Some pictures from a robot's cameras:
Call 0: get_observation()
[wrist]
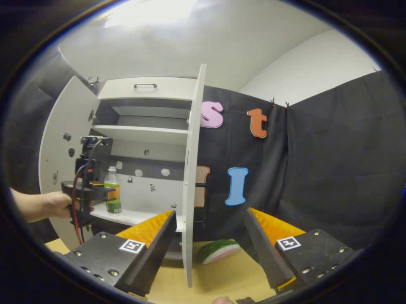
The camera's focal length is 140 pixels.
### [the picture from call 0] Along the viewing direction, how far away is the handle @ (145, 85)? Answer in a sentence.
The z-distance from the camera to the handle @ (145, 85) is 22.3 inches.

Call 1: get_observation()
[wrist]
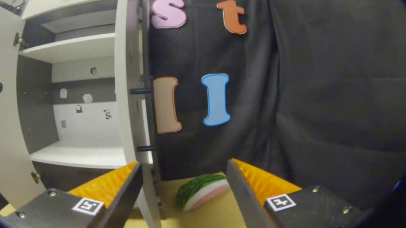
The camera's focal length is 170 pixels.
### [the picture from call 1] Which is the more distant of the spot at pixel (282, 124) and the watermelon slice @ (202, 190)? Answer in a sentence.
As for the spot at pixel (282, 124) and the watermelon slice @ (202, 190), the farther away is the spot at pixel (282, 124).

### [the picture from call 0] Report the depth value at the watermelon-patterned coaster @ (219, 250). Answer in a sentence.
The watermelon-patterned coaster @ (219, 250) lies at roughly 22.1 inches from the camera.

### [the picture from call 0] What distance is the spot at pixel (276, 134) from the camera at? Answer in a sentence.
The spot at pixel (276, 134) lies at roughly 42.1 inches from the camera.

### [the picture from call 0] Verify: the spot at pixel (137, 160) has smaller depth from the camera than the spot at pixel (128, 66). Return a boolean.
true

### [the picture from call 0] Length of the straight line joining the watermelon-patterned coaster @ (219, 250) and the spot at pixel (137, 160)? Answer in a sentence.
In the real scene, the watermelon-patterned coaster @ (219, 250) and the spot at pixel (137, 160) are separated by 30.1 inches, point to point.

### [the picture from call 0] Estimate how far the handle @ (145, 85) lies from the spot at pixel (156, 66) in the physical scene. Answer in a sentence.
Going straight from the spot at pixel (156, 66) to the handle @ (145, 85) covers 93.5 inches.

